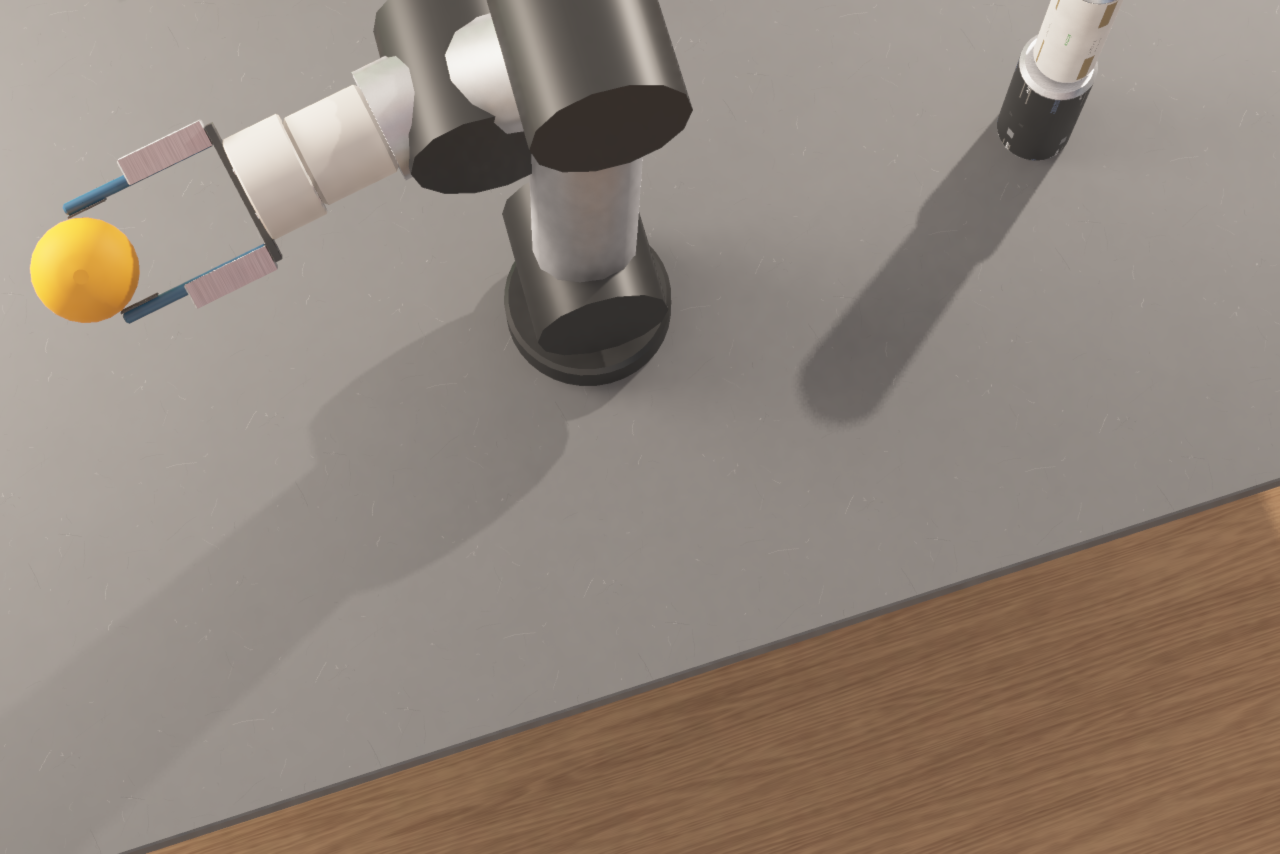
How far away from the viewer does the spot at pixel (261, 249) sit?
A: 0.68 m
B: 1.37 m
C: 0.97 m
B: 1.37 m
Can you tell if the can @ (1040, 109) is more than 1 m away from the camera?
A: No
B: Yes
B: Yes
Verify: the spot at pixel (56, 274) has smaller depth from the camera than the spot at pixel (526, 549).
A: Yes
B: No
A: Yes
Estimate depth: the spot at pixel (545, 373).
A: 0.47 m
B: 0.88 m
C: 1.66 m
C: 1.66 m
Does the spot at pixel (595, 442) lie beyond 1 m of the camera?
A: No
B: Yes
B: Yes
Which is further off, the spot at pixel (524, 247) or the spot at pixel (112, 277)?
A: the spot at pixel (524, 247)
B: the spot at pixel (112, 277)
A: the spot at pixel (524, 247)
